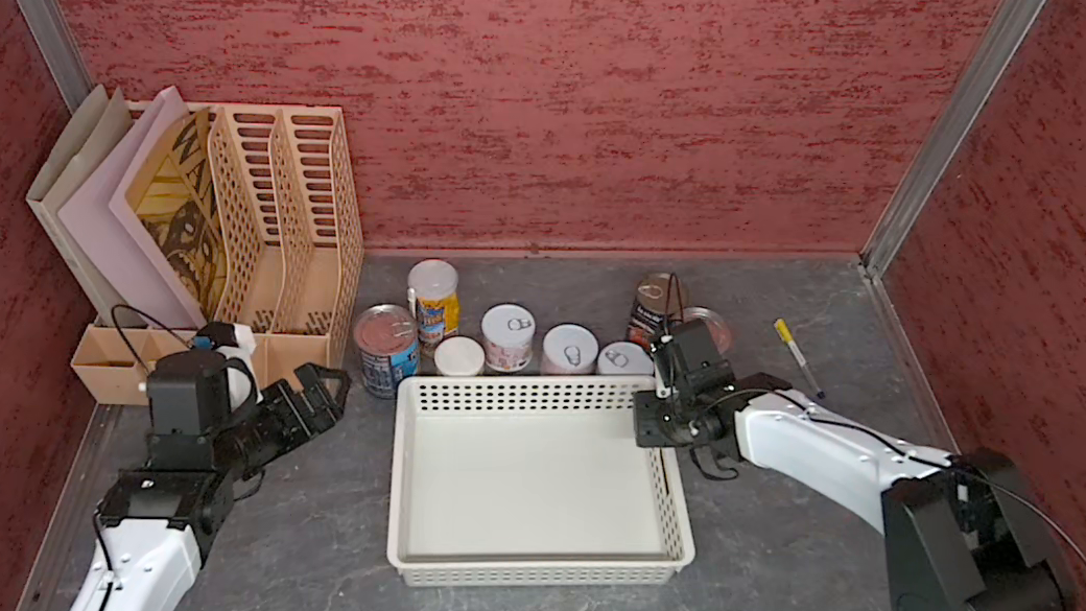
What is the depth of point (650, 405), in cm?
87.1
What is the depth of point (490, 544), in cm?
90.8
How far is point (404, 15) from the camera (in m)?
0.94
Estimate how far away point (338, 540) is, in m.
0.93
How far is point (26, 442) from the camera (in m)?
0.93
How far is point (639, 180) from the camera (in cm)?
115.2
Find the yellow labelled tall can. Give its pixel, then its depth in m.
(431, 282), 1.011 m
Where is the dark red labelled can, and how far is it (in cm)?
(657, 295), 104.8 cm
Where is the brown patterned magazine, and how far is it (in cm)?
(172, 198), 99.0 cm
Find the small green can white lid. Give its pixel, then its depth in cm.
(619, 358), 103.0 cm
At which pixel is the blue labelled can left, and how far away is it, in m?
(384, 336), 0.990 m
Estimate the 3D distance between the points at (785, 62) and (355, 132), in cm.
59.4
